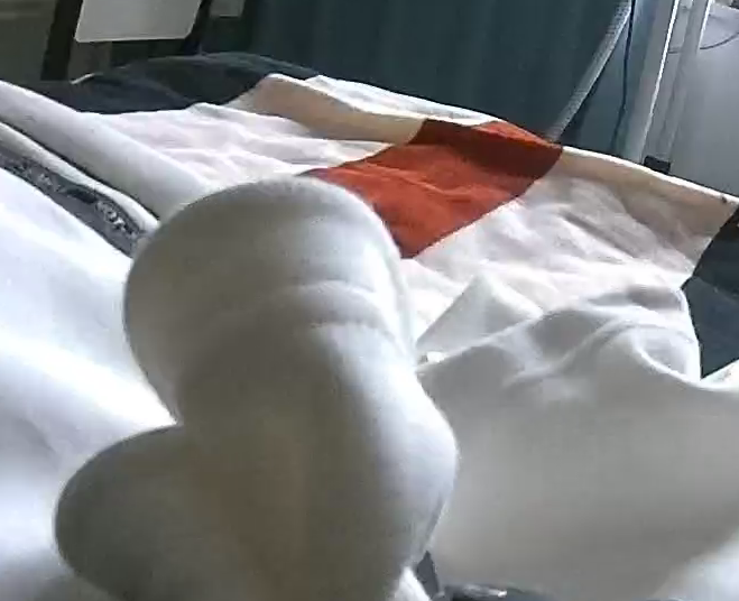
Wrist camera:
distance from camera to the spot at pixel (547,51) (centimetres)? -> 156 centimetres
Camera distance of the spot at pixel (664,225) (centimetres)? -> 52 centimetres
Judging from the image, how far is the spot at pixel (449,95) from the spot at pixel (664,225) (centimetres)? -> 121 centimetres
Please tell me whether the spot at pixel (449,95) or the spot at pixel (645,3) is farther from the camera. -> the spot at pixel (449,95)
Tell me how far it is between the spot at pixel (547,51) and the spot at pixel (645,3). Give it in centimetres. -> 24 centimetres
Say the depth of the spot at pixel (653,135). Give it in centimetres. -> 150 centimetres
Say the depth of the spot at pixel (440,68). Give it in centimetres. -> 167 centimetres
